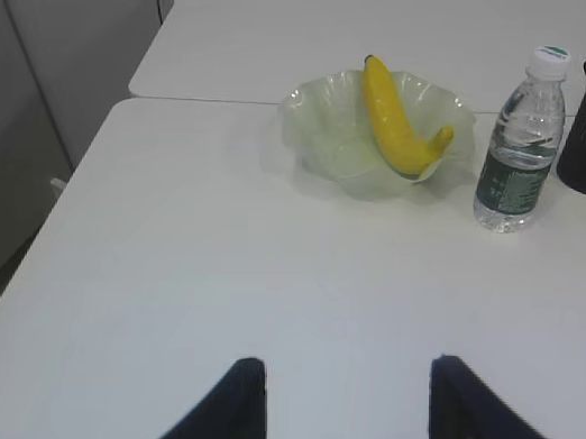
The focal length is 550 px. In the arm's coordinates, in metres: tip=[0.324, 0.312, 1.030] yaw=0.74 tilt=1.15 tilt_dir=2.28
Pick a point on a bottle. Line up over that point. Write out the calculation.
Bottle: pixel (525, 137)
Going straight down, the gripper lands: below the image
Offset right in the image ≈ 0.172 m
Offset up in the image ≈ 0.353 m
Image right, in the arm's axes = (cos(yaw), sin(yaw)) = (cos(0.74), sin(0.74)) = (0.738, 0.674)
Image up, in the arm's axes = (-sin(yaw), cos(yaw)) = (-0.674, 0.738)
Move = offset right × image right + offset up × image up = 0.172 × (0.738, 0.674) + 0.353 × (-0.674, 0.738) = (-0.111, 0.376) m
Target = tip + move = (0.324, 0.312) + (-0.111, 0.376) = (0.213, 0.688) m
Distance to move = √((-0.111)² + 0.376²) = 0.392 m
Lined up to begin with (within 0.02 m)? 0.392 ≥ 0.02, so no
